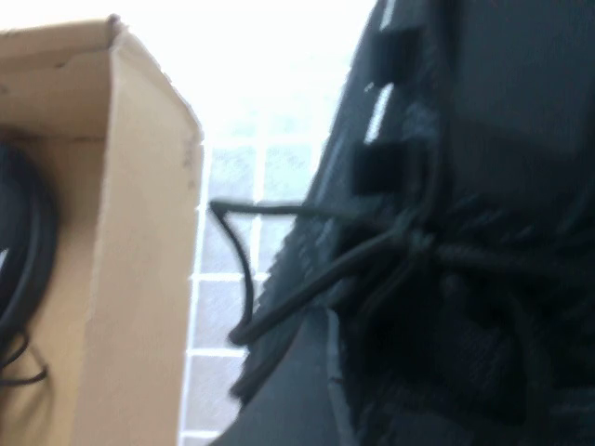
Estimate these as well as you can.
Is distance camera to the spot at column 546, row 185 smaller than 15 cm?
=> yes
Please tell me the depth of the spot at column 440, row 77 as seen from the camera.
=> The camera is 8.2 cm from the spot at column 440, row 77.
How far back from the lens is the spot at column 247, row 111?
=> Close to 40.5 cm.
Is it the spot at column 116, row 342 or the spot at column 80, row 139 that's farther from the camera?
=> That would be the spot at column 80, row 139.
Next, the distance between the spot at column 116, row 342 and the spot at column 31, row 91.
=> About 18.1 cm.
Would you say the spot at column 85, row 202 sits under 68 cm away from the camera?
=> yes
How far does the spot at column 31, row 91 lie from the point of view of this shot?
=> 35.4 cm, roughly.
